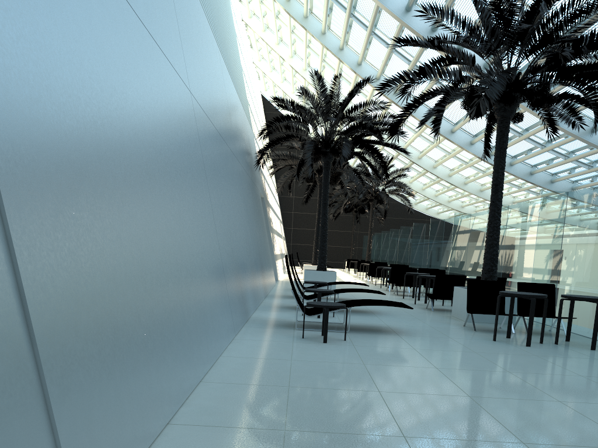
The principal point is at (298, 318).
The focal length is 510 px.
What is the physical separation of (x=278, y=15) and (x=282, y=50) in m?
2.59

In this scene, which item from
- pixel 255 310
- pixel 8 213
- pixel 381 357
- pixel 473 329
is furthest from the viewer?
pixel 255 310

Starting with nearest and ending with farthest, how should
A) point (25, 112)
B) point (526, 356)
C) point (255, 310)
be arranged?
point (25, 112), point (526, 356), point (255, 310)

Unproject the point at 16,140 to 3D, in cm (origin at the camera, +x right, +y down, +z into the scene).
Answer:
(-117, -74, 211)

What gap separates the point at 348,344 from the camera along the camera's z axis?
694 cm

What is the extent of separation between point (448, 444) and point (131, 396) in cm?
206

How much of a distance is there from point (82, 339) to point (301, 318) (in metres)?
6.97

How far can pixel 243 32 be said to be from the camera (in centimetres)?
2628

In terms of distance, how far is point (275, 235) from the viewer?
949 inches

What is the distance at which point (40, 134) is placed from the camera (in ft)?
7.64

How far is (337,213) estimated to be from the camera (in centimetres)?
3912

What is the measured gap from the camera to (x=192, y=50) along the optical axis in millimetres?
7427

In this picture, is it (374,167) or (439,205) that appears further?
(439,205)

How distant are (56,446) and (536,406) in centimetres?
385

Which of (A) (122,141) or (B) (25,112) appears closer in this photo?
(B) (25,112)

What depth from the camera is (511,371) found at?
5.80 m

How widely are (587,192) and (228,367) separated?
7644mm

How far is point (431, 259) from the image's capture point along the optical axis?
18481 mm

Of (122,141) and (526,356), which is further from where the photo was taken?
(526,356)

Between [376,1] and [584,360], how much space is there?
13.2m

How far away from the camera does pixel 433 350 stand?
6.85m

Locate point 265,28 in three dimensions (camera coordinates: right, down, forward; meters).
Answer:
(-1.75, -15.17, 26.58)

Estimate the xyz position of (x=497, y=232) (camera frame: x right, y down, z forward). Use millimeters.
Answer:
(4063, -1768, 10434)
